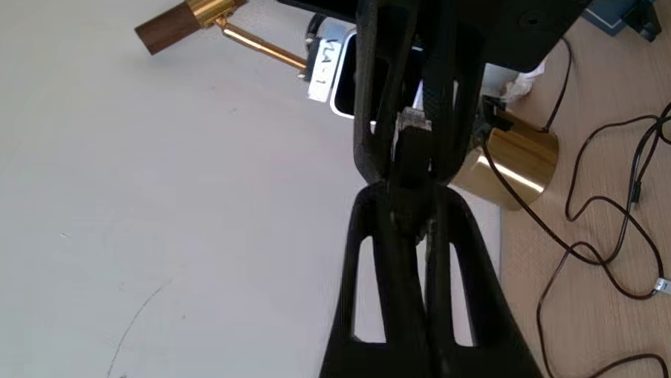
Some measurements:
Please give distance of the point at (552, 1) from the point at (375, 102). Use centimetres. The distance separating the point at (552, 1) and the point at (375, 102) is roughly 7.8 cm.
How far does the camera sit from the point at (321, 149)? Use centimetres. Relative to the camera, the point at (321, 149) sits at a depth of 62.4 cm.
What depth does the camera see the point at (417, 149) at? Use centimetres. In camera coordinates, the point at (417, 149) has a depth of 12.0 cm.
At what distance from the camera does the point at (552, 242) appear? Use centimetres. The point at (552, 242) appears at a camera distance of 54.1 cm.
